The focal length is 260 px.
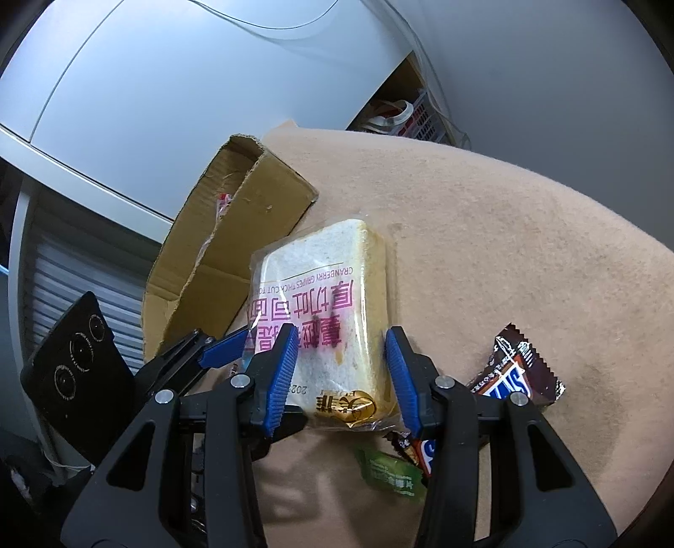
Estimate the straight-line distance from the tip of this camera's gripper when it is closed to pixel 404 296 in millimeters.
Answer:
41

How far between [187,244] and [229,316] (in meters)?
0.167

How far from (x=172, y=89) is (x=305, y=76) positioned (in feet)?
0.772

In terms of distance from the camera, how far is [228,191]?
12.64 inches

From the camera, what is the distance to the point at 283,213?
0.208m

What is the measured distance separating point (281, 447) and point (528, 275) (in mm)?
190

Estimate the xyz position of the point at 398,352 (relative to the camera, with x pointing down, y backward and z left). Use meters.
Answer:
(0.033, -0.094, -0.023)

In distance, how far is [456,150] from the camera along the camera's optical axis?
0.491 feet

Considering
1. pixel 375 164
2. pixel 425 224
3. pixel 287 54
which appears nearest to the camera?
pixel 425 224

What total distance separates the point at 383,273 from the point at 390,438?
8.2 centimetres

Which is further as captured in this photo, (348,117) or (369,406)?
(348,117)

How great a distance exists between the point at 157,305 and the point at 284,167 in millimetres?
284

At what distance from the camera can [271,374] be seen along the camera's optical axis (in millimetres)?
81

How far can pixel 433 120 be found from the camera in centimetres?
63.8

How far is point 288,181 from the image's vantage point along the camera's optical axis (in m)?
0.197

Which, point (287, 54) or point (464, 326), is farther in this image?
point (287, 54)

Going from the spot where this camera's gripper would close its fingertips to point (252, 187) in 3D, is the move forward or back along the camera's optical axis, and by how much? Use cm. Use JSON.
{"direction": "forward", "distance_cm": 5.1}

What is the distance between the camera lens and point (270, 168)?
7.16 inches

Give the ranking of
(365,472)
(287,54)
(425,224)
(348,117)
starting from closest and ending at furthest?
1. (365,472)
2. (425,224)
3. (287,54)
4. (348,117)

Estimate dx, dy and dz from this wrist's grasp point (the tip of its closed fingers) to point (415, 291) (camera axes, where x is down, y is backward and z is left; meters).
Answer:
(-0.023, -0.006, -0.041)

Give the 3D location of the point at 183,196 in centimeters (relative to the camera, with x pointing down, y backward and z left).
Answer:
(-11.4, -35.9, 25.6)

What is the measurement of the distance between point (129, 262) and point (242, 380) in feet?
1.871

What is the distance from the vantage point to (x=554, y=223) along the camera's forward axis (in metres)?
0.096

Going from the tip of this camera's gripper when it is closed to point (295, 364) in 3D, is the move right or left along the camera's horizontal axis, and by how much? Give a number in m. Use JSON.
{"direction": "left", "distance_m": 0.021}

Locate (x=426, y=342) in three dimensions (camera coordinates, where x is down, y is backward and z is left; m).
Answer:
(0.038, -0.122, -0.044)

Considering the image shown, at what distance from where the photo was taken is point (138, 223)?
1.045 ft

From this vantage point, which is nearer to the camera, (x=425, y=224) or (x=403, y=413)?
(x=403, y=413)
